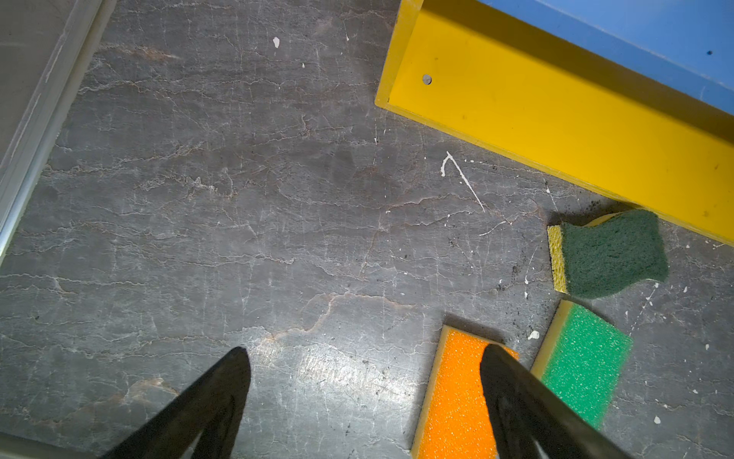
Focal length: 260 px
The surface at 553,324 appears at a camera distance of 26.1 cm.
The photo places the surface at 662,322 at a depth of 28.0 cm.
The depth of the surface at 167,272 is 23.0 cm.
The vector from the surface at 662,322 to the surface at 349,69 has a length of 42.2 cm.
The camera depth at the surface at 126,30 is 24.3 cm.
